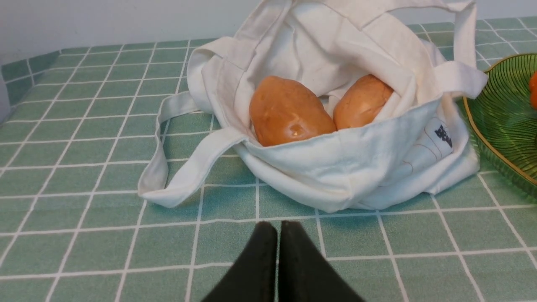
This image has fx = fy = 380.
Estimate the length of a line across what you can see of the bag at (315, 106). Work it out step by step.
Actual span ≈ 28.3 cm
Opposite edges: (162, 106), (456, 106)
Span in pixels = 456 − 162 = 294 px
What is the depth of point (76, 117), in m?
0.414
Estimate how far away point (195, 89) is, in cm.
36.2
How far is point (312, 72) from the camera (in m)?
0.390
